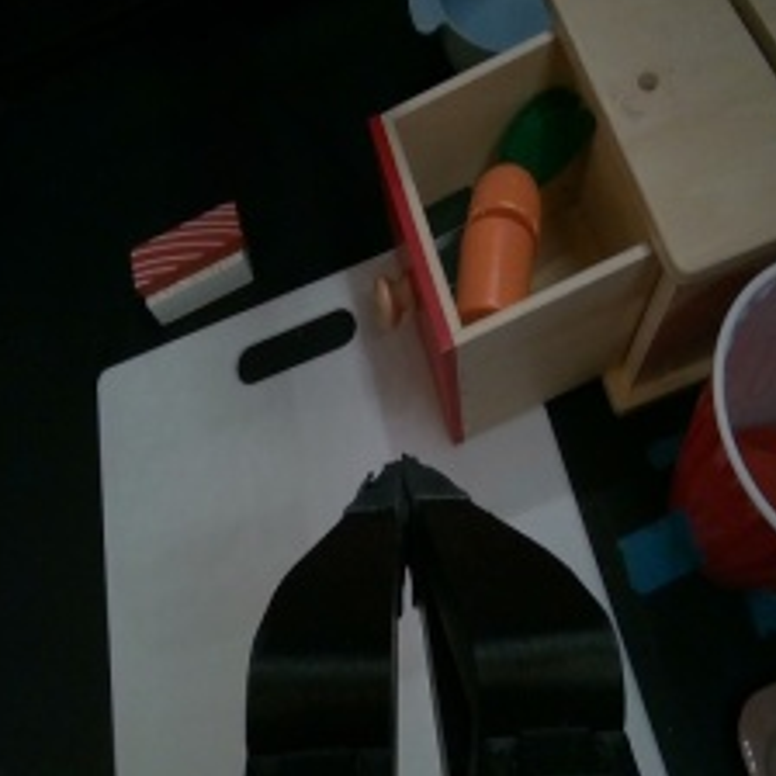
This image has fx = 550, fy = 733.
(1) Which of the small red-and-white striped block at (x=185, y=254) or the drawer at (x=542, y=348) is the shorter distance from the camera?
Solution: The drawer
